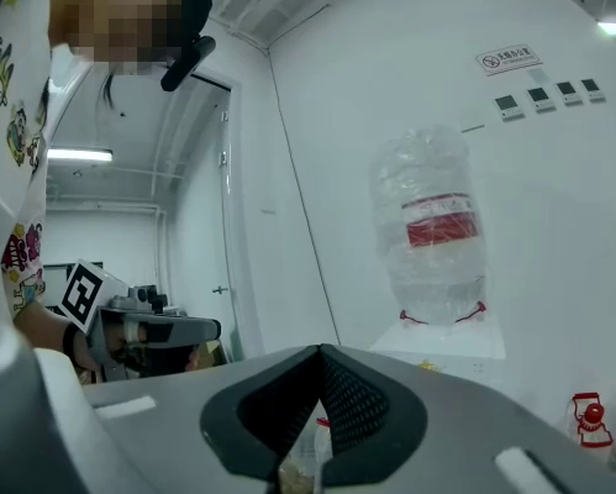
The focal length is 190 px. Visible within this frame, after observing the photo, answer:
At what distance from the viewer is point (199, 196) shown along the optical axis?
7.641ft

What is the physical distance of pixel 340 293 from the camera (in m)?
0.786

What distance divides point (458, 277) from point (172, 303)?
459.6 cm

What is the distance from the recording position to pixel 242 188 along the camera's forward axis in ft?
3.186

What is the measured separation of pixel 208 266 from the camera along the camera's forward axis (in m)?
2.012

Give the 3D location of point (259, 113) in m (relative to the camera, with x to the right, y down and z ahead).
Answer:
(-0.343, -0.923, 1.135)

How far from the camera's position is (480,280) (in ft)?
1.043

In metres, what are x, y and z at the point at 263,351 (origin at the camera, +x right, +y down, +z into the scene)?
(-0.227, 0.514, 0.846)

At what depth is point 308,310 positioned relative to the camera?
91.1cm

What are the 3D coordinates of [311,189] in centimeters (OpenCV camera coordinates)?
(1.6, -28.2, 90.1)

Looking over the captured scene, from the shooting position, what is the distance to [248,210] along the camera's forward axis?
968mm

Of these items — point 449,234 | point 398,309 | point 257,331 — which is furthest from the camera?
point 257,331

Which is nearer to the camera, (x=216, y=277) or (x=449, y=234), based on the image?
(x=449, y=234)

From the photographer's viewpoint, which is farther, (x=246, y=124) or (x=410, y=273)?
(x=246, y=124)

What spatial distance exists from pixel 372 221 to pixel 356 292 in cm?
29.0

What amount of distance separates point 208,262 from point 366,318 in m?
1.903

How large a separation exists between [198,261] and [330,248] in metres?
2.121

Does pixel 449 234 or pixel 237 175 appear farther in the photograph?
pixel 237 175

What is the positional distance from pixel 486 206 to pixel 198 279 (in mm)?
2783

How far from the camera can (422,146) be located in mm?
327

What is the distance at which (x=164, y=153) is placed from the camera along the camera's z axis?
8.636 feet

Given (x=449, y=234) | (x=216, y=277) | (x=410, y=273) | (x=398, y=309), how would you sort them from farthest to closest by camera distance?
(x=216, y=277) → (x=398, y=309) → (x=410, y=273) → (x=449, y=234)

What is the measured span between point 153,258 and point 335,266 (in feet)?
13.816
